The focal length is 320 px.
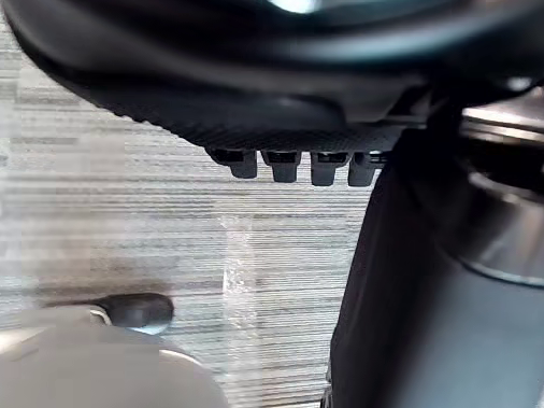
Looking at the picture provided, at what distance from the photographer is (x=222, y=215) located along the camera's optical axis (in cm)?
54.6

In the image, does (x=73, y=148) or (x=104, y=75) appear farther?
(x=73, y=148)

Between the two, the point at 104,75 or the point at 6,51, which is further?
the point at 6,51

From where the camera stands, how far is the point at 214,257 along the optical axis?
0.538m

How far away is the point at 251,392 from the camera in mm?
521

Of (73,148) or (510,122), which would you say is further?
(73,148)

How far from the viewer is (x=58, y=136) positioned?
54.4cm

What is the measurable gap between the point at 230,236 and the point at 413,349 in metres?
0.509

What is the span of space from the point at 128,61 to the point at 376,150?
1.92 inches

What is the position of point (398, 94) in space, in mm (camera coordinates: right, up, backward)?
(20, 18, -50)

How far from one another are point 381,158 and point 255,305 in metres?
0.490

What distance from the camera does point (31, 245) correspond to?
0.523m

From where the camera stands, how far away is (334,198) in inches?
22.22

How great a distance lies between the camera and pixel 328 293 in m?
0.545

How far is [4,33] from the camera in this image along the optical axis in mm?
560

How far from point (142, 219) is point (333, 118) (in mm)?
526

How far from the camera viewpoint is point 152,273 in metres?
0.528

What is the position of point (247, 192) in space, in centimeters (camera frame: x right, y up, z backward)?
(-4.0, 2.0, -55.4)

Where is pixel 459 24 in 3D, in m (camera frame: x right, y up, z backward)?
(0.023, 0.022, -0.037)

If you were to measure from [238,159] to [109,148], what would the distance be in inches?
19.52
